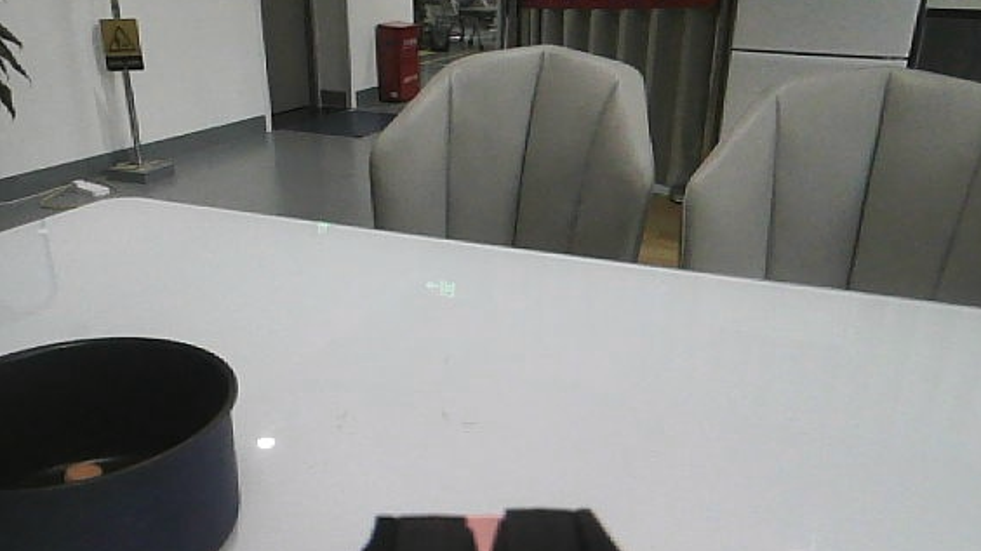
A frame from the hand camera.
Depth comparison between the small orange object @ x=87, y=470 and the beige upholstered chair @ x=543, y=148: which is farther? the beige upholstered chair
